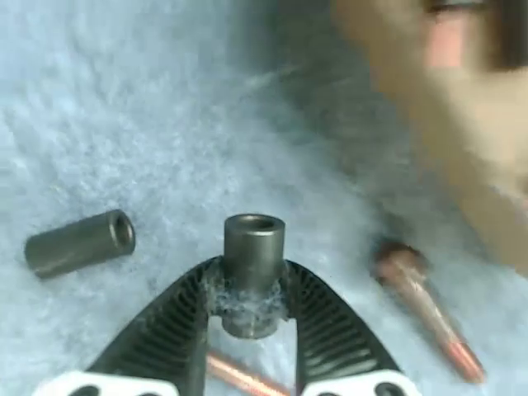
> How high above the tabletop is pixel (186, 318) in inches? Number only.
2.4
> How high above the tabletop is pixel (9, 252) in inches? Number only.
0.0
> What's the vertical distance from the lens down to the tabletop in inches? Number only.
5.9
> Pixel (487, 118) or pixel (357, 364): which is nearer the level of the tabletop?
pixel (487, 118)
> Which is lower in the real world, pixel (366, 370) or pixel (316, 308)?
pixel (316, 308)
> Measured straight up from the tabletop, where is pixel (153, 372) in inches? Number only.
3.1
